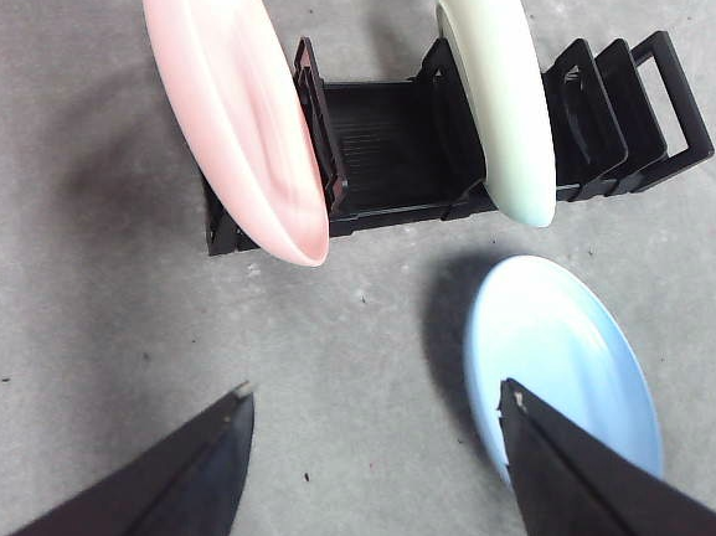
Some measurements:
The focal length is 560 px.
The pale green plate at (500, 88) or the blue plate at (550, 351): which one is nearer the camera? the pale green plate
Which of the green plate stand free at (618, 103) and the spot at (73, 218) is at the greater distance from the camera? the green plate stand free at (618, 103)
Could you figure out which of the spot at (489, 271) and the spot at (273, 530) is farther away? the spot at (489, 271)
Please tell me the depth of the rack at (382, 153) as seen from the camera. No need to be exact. 436 mm
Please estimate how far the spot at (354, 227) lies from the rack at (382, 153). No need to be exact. 70 mm
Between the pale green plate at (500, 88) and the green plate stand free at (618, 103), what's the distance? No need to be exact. 233 mm
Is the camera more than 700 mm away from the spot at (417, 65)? no
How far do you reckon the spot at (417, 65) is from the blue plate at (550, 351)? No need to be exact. 263 mm
